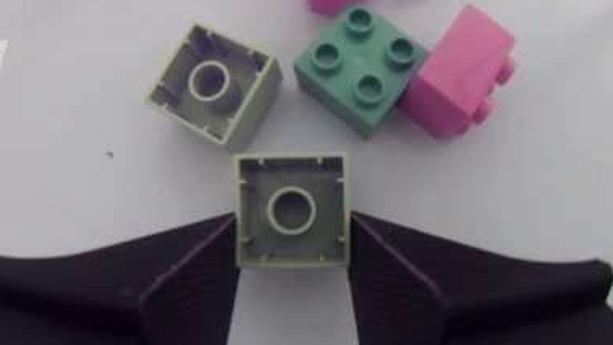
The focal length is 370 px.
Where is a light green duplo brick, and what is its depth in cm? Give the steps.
Pixel: (291, 185)
Opposite edges: (237, 212), (349, 210)
Size in pixels = sqrt((349 - 237)^2 + (212 - 210)^2) = 112 px
Physical size: about 3.1 cm
Distance = focal length * physical size / size in pixels = 370 * 3.1 / 112 = 10.2 cm
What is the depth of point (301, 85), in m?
0.123
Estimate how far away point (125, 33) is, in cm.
14.4
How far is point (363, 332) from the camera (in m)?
0.080
